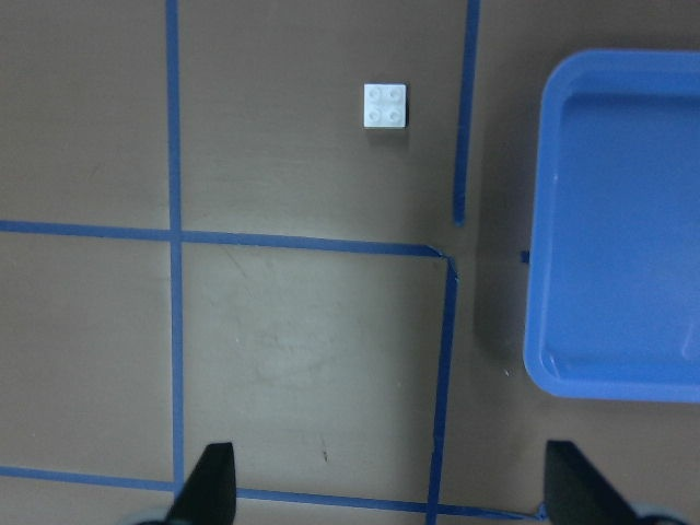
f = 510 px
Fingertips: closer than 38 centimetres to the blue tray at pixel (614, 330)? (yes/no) Yes.
